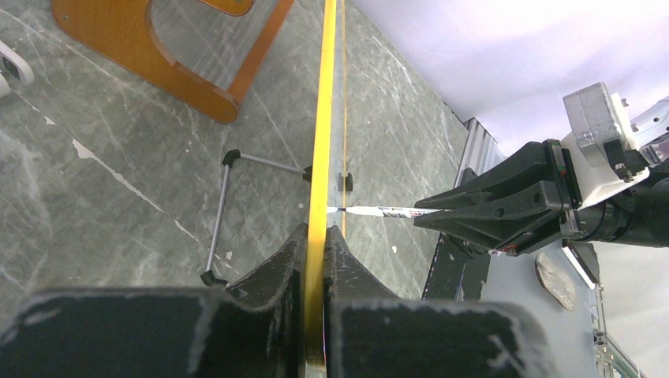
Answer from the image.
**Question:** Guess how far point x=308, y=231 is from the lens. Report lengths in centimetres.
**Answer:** ~12.2 cm.

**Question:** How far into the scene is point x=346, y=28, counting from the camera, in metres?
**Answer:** ~0.641 m.

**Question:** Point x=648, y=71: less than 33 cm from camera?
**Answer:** No.

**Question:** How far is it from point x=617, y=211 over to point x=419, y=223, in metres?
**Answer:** ~0.155 m.

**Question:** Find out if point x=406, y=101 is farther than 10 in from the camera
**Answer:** Yes.

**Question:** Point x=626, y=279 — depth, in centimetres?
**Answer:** ~87.8 cm.

